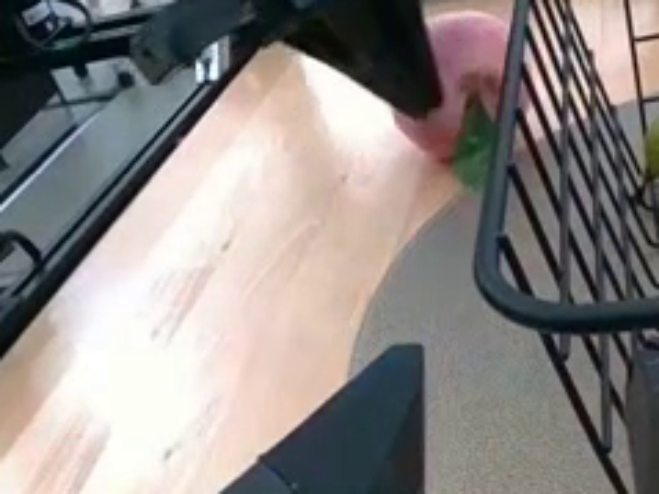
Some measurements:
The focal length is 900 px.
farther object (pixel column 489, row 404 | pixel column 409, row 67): pixel column 409, row 67
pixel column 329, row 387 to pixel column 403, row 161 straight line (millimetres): 179
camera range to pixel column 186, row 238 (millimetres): 503
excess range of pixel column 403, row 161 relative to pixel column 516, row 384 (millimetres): 176
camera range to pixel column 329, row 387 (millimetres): 354
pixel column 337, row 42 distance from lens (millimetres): 393
